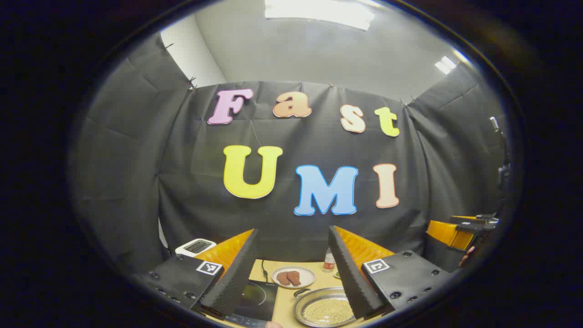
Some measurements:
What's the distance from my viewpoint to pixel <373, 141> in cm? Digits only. 83.6
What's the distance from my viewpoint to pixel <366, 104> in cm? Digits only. 95.7
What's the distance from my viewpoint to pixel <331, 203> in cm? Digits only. 73.8
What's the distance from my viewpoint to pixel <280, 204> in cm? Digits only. 73.4
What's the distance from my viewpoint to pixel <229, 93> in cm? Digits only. 95.0
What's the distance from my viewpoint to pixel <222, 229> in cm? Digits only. 70.0
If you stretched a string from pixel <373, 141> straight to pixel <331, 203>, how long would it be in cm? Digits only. 53.3
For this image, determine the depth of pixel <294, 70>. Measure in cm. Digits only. 187.5
